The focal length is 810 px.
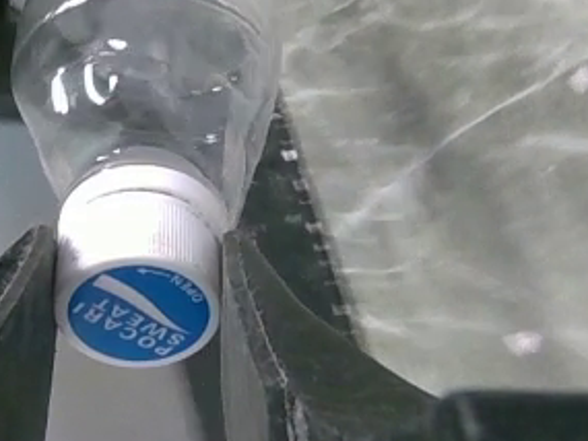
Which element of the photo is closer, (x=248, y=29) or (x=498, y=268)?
(x=248, y=29)

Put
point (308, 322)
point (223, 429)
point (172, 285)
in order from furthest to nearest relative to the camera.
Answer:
point (223, 429), point (172, 285), point (308, 322)

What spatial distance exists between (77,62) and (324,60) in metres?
0.24

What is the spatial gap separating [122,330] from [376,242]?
255 mm

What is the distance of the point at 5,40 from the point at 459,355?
23.2 cm

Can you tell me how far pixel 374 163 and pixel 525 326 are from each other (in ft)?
0.31

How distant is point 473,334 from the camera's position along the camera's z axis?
0.36 m

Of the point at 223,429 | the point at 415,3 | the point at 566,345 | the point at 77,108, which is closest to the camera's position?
the point at 77,108

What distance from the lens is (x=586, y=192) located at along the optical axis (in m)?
0.33

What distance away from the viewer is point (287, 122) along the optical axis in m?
0.41

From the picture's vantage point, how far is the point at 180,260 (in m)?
0.13

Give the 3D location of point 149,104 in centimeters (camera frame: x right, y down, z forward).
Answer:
(-3.0, -2.4, 16.6)

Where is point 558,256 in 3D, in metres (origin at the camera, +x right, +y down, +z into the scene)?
(0.101, 0.013, 0.337)

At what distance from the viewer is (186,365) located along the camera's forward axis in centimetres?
45.4

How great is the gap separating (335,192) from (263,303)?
29.1 cm

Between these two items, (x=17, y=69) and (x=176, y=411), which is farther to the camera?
(x=176, y=411)

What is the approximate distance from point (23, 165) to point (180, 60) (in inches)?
15.95

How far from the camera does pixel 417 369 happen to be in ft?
1.23

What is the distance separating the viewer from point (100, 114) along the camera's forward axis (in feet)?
0.54

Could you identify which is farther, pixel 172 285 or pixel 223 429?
pixel 223 429

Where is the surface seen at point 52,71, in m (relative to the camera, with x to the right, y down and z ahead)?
(-0.053, -0.033, 0.173)

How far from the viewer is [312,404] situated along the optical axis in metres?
0.07

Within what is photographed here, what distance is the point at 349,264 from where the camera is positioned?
394 mm
